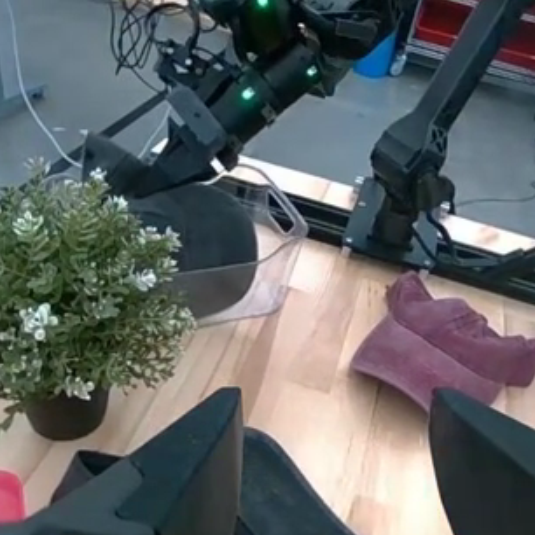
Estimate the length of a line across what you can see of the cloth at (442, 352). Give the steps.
Actual span ≈ 14.8 cm
Edges: (381, 320), (503, 385)
Span in the image = √((503 - 381)² + (385 - 320)²) = 138 px
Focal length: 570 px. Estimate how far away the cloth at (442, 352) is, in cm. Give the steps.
Depth = focal length · actual span / span in the image = 570 · 14.8 / 138 = 61.1 cm
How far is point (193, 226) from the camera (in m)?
0.556
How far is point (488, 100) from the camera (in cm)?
440.1
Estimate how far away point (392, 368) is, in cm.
56.8
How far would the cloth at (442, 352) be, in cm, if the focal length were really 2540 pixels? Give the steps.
Depth = focal length · actual span / span in the image = 2540 · 14.8 / 138 = 272.4 cm
